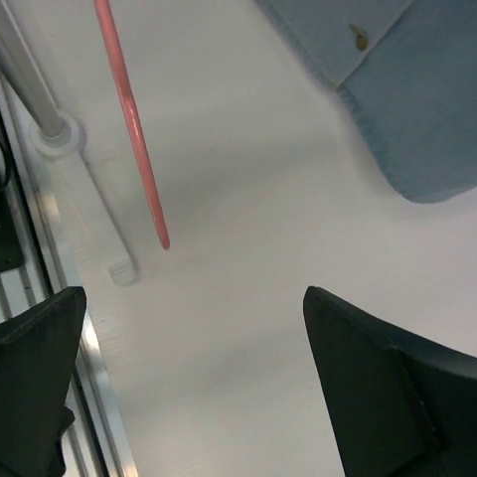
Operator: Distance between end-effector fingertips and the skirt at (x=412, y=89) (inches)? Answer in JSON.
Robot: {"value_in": 16.0}
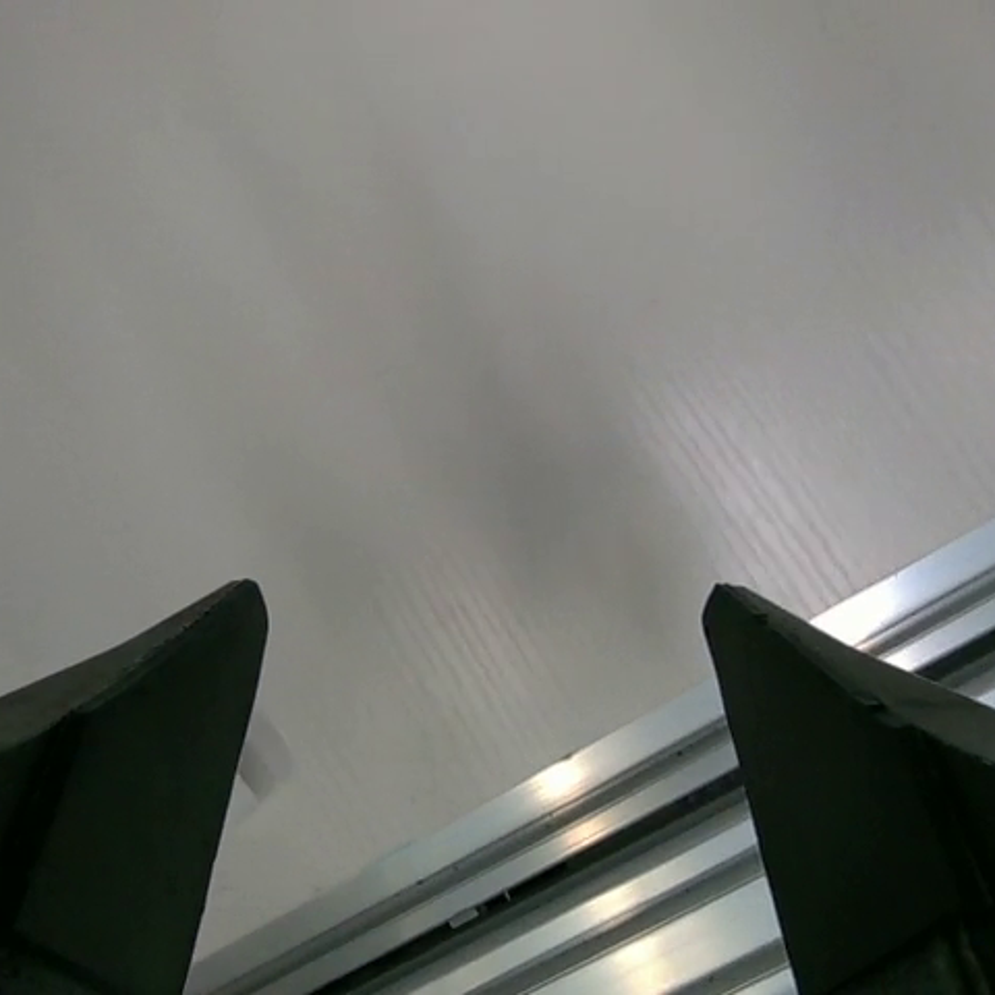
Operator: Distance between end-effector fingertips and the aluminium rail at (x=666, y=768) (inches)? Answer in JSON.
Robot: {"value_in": 5.5}
